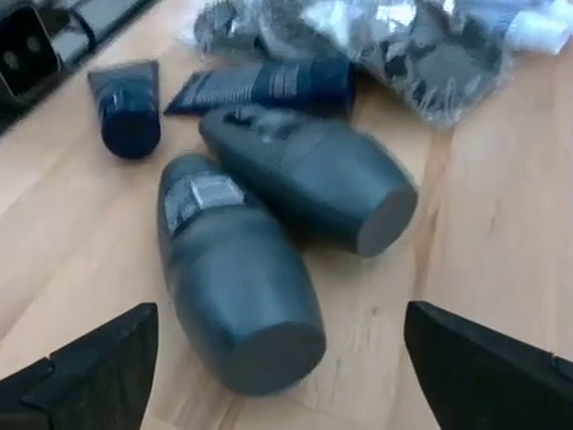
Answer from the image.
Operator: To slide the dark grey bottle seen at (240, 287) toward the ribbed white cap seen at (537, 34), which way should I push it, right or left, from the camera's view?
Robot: right
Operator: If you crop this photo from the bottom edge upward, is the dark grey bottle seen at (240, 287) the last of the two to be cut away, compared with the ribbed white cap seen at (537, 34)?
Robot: no
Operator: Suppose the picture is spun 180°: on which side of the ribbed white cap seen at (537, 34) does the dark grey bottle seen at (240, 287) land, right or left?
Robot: right
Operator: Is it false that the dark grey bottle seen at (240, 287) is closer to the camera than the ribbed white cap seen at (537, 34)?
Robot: no
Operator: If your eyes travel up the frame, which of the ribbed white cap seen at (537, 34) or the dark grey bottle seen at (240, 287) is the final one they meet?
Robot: the ribbed white cap
